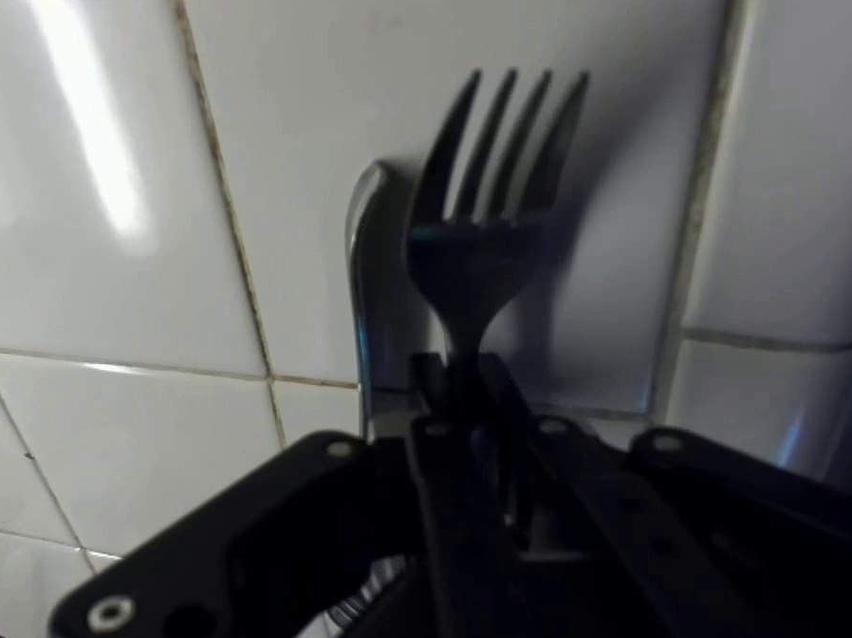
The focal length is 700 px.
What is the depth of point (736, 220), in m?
0.13
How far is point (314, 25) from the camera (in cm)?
13.7
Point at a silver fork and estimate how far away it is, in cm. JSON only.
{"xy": [470, 253], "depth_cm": 13.8}
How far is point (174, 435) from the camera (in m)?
0.23
